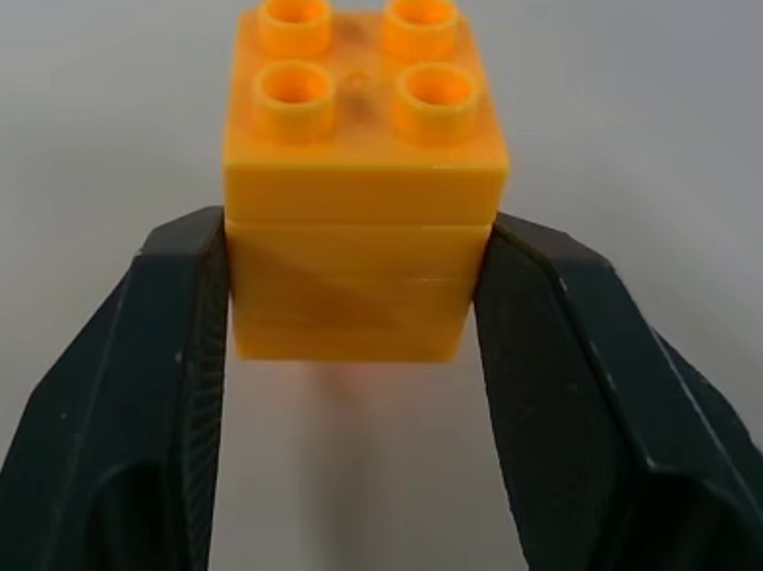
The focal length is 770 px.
> I need the width of the yellow-orange cube near [365, 175].
[A] 3.1 cm [B] 1.6 cm [C] 6.0 cm
[A] 3.1 cm
> How long do you think the yellow-orange cube near [365, 175] is?
[A] 4.6 cm [B] 3.2 cm
[A] 4.6 cm
> I want to know how far the yellow-orange cube near [365, 175] is from the camera.
[A] 5.7 cm [B] 3.9 cm [C] 8.4 cm
[C] 8.4 cm
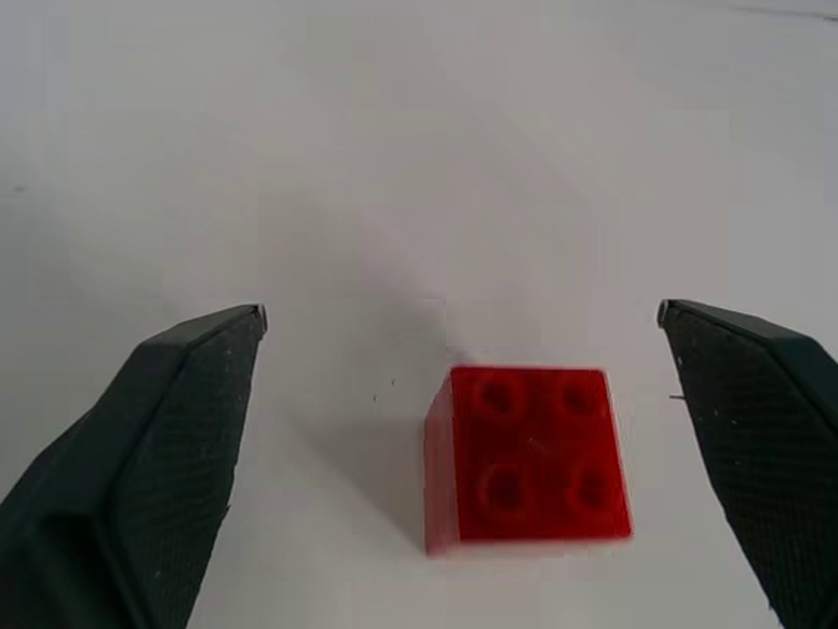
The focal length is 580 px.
> I need the width of the red cube near [533, 457].
[A] 3.9 cm [B] 2.1 cm
[A] 3.9 cm
> I want to know how far the red cube near [533, 457] is from the camera.
[A] 7.4 cm [B] 10.4 cm [C] 14.8 cm
[B] 10.4 cm
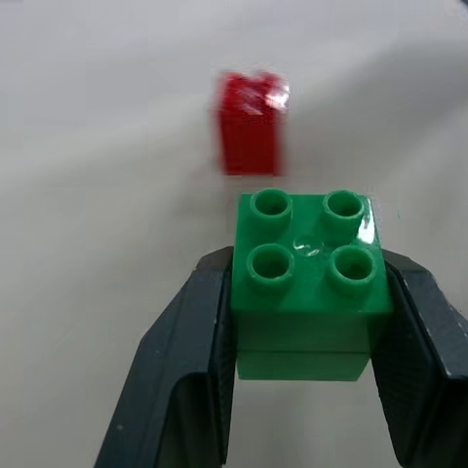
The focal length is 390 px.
> I need the width of the green cube near [304, 283].
[A] 1.9 cm [B] 3.1 cm [C] 1.2 cm
[B] 3.1 cm
> I want to know how far the red cube near [250, 122] is from the camera.
[A] 34.8 cm [B] 17.9 cm
[B] 17.9 cm
